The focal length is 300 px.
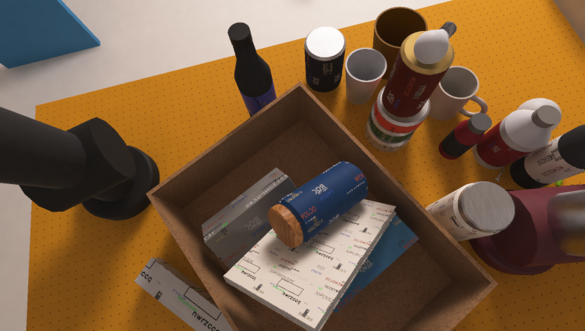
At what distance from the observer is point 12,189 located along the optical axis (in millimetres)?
1557

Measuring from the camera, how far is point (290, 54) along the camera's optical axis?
0.667 m

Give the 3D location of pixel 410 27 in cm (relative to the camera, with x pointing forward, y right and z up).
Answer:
(57.1, 22.1, 26.0)

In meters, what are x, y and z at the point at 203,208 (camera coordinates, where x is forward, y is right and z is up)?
(0.565, -0.166, -0.080)

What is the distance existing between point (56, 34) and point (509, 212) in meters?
2.191

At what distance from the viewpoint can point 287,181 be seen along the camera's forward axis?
0.456m

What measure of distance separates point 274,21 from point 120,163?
1.572m

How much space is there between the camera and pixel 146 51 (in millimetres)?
1786

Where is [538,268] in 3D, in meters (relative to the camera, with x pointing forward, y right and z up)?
(0.465, 0.376, -0.158)

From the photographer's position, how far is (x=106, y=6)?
1924 millimetres

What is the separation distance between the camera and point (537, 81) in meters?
0.605

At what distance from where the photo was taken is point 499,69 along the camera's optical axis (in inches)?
24.37

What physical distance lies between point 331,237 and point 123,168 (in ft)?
1.109

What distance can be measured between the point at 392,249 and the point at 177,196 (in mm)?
354

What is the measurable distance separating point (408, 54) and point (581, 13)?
0.528m

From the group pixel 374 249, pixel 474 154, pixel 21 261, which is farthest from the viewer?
pixel 21 261

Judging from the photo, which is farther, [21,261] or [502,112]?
[21,261]

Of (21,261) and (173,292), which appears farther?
(21,261)

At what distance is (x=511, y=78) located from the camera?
0.611 meters

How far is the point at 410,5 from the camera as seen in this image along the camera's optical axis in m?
1.762

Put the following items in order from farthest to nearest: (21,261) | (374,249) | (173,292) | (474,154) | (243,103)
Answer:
(21,261)
(243,103)
(474,154)
(173,292)
(374,249)

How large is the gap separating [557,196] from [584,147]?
0.084 meters
